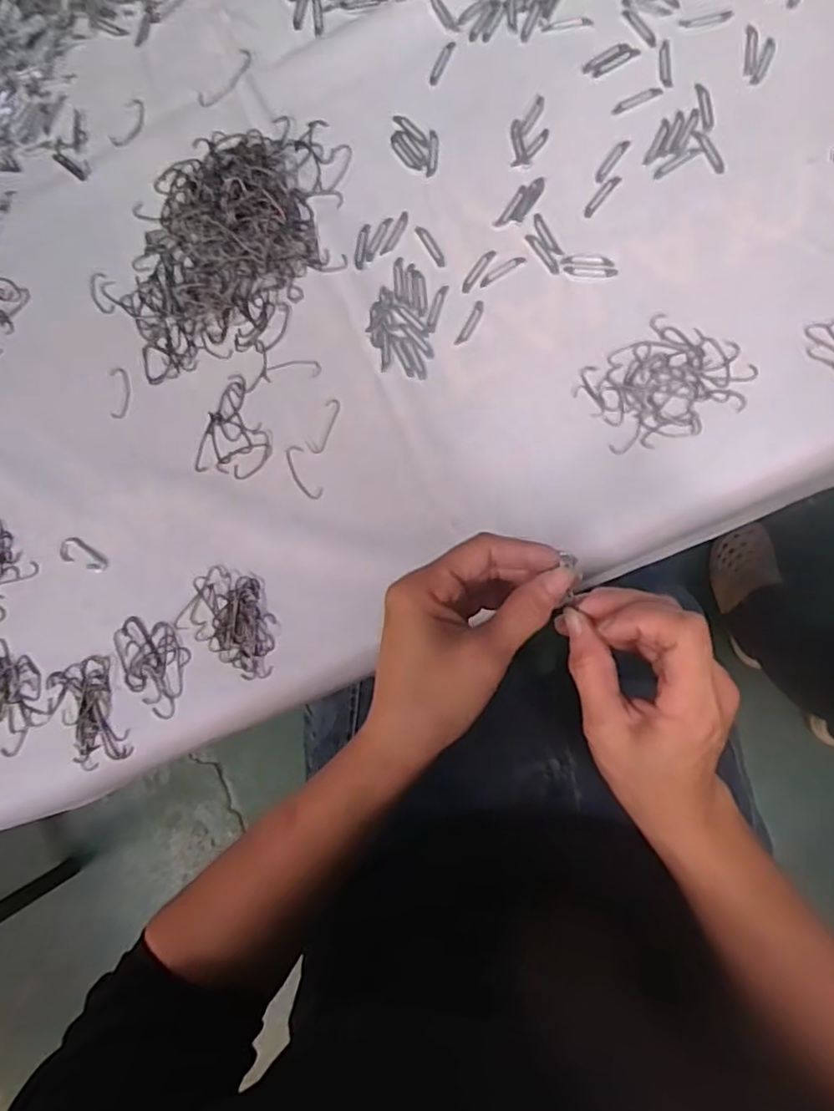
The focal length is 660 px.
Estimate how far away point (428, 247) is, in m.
0.448
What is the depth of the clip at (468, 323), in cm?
44.1
